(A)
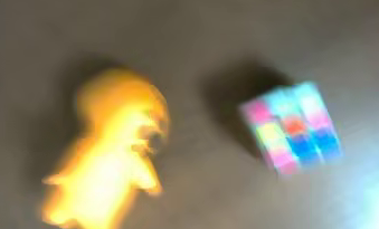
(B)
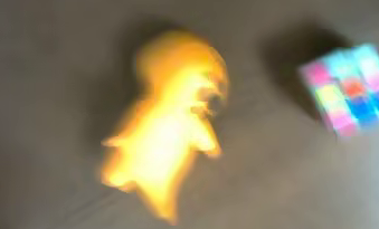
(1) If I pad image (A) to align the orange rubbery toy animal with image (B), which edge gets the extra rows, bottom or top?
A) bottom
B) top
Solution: A)
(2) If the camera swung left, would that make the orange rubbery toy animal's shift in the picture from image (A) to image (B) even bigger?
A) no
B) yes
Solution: B)
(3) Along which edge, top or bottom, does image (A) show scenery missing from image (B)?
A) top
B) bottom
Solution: A)
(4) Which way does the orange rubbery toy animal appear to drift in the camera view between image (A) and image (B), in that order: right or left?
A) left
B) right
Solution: B)
